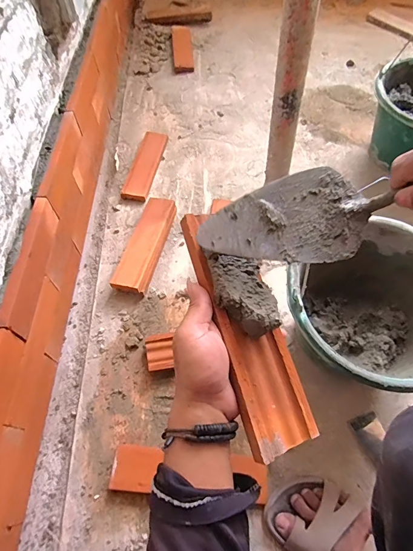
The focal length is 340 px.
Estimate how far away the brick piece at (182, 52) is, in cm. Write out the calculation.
Edges: (181, 26), (184, 72)
Real size: about 15.4 cm
Apparent size = sqrt((184 - 181)^2 + (72 - 26)^2) = 46 px
Distance = focal length * real size / apparent size = 340 * 15.4 / 46 = 113.8 cm
